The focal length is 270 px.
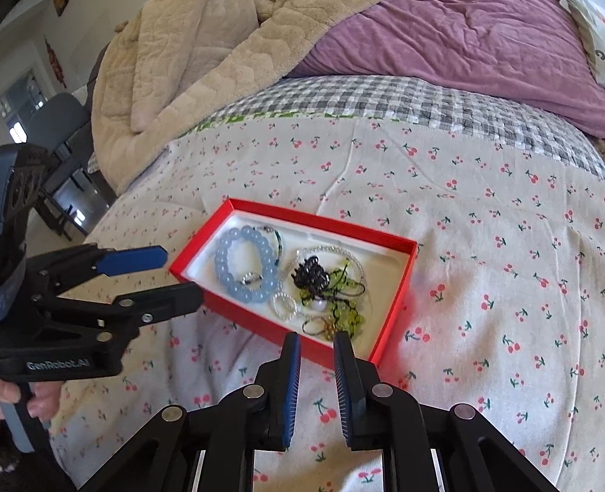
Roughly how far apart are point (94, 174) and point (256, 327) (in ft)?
3.995

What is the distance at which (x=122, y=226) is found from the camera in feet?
1.327

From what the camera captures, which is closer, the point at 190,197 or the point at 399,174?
the point at 399,174

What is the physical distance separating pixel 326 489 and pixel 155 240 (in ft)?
1.103

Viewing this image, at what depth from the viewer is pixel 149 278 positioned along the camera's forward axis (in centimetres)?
28.1

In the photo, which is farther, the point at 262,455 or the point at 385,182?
the point at 385,182

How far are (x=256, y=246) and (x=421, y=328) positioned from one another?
14.9 cm

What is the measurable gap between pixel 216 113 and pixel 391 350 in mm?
545

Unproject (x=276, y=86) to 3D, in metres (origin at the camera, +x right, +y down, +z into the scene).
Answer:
(-0.061, -0.347, 0.511)

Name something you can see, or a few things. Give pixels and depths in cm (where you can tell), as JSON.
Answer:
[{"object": "red jewelry box", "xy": [246, 311], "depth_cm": 17.0}, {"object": "purple duvet", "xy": [460, 29]}, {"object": "grey chair", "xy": [63, 129]}, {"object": "pale blue bead bracelet", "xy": [246, 269]}, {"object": "beige blanket", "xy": [194, 64], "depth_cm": 61.0}, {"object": "gold ring", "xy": [316, 326]}]

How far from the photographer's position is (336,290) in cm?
18.2

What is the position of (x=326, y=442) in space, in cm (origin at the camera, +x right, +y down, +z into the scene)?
(1.4, 13.1, 14.5)

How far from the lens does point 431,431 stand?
5.5 centimetres

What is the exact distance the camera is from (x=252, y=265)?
0.717ft

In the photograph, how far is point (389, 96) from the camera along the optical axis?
35.6 centimetres

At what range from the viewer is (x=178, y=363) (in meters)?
0.210

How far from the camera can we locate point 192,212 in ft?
1.119

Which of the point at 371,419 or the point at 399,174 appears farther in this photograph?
the point at 399,174
